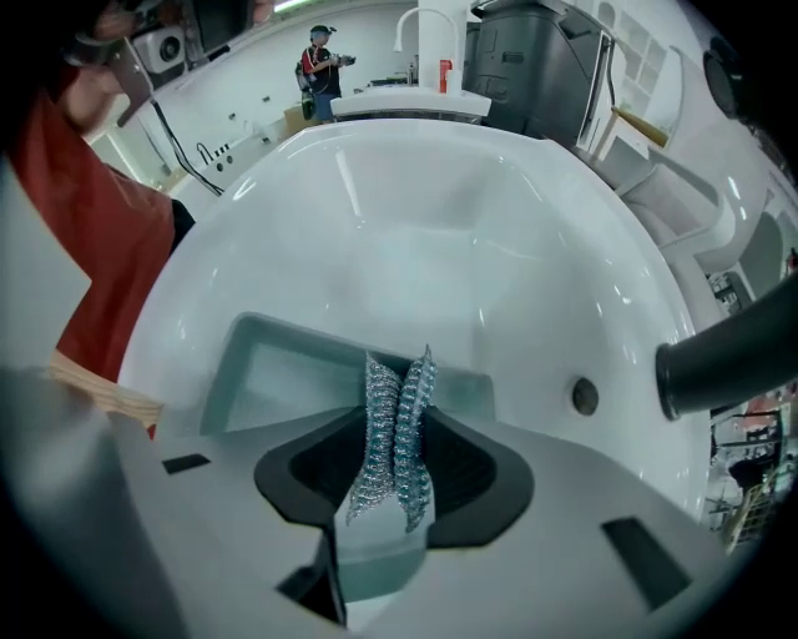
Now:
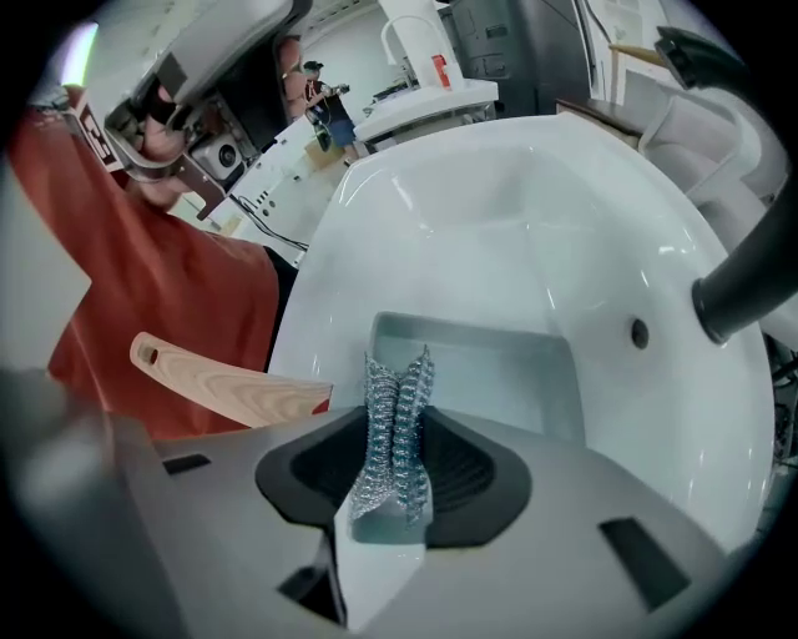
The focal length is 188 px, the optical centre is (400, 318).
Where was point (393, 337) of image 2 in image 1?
[271, 344]
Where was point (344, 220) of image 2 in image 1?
[262, 183]
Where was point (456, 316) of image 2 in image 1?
[368, 328]
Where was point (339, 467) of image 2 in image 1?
on the gripper
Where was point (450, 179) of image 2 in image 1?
[403, 168]
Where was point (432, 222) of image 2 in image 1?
[370, 212]
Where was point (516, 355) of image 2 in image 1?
hidden
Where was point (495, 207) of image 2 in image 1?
[445, 213]
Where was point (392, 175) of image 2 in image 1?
[337, 148]
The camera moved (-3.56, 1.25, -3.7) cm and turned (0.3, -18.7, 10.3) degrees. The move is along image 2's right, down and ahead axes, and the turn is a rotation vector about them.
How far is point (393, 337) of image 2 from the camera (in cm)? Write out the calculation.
In image 1: (271, 344)
Lens distortion: too large to triangulate
Estimated depth ≈ 17.2 cm
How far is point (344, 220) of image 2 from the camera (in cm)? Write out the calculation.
In image 1: (262, 183)
Lens distortion: too large to triangulate
Estimated depth ≈ 21.4 cm
